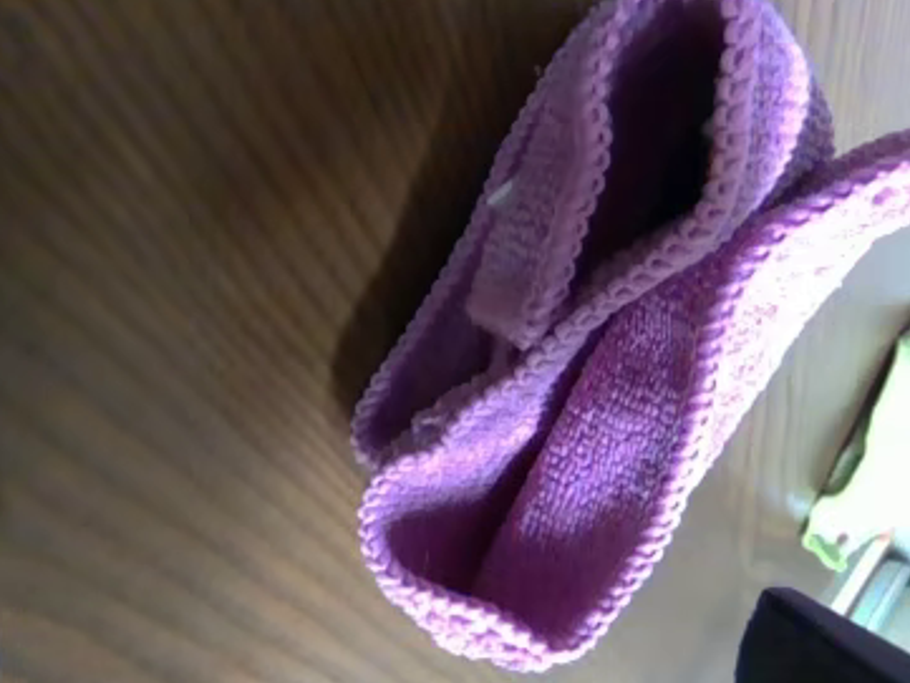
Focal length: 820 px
What forward advance puts the fingertips level with the purple cloth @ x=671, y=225 in cm?
roughly 2.5 cm
Which way should I jog the tool to line it up with the purple cloth, left or right?
right
My hand camera: how far up or down to the purple cloth from my aim in cm?
up: 4.0 cm
